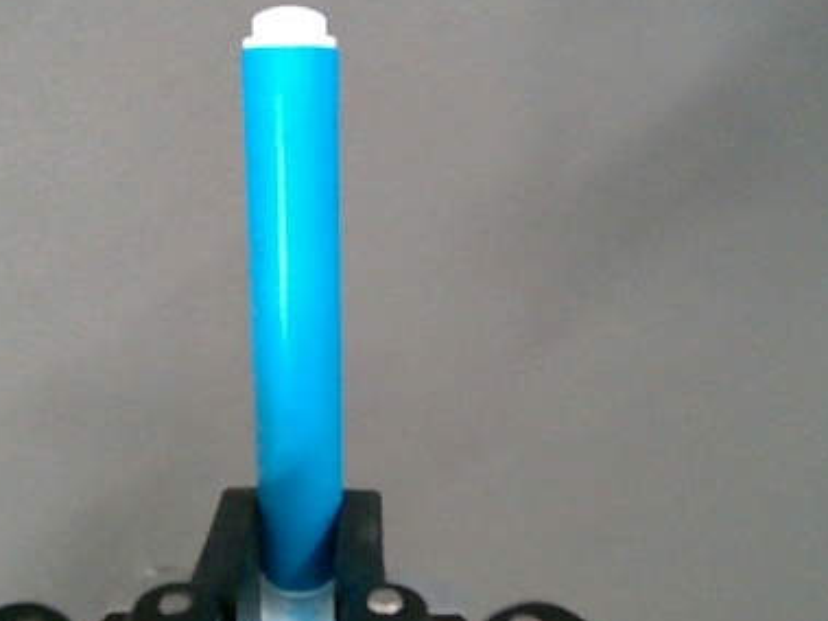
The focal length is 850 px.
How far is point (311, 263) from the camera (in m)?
0.14
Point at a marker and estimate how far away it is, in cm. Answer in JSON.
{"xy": [291, 53], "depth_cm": 12.8}
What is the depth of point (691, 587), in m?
0.38
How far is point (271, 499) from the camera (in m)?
0.14
